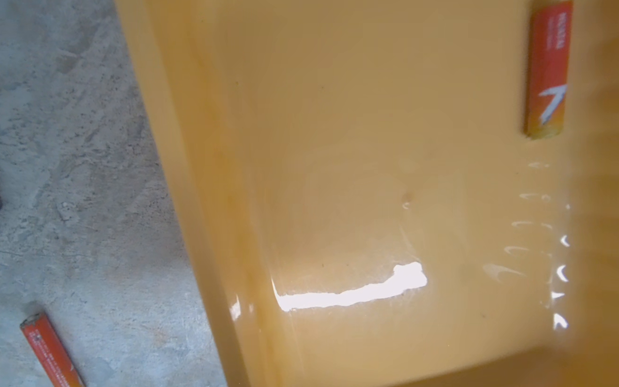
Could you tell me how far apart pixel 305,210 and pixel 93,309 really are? ~4.1 inches
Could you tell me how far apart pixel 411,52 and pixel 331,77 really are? ~1.2 inches
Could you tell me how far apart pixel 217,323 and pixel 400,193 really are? ~3.6 inches
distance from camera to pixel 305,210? ~5.3 inches
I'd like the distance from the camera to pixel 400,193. ~5.6 inches
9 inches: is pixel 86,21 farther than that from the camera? No
